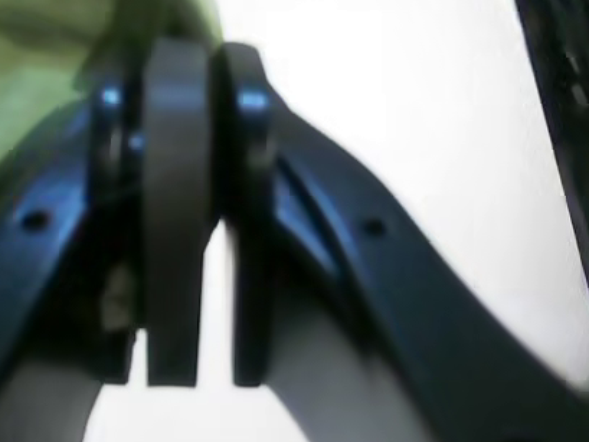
(1) Work out whether pixel x=545, y=149 or pixel x=271, y=7 is the more distant one.
Solution: pixel x=545, y=149
(2) From this vantage point, how far off is pixel x=346, y=41 in mm?
Solution: 824 millimeters
(3) Any idea how far pixel x=189, y=424 is from pixel x=306, y=334 in mm?
Solution: 472 millimeters
(4) From where this photo was taken, how far away is pixel x=306, y=334 in mm?
Solution: 85 millimeters
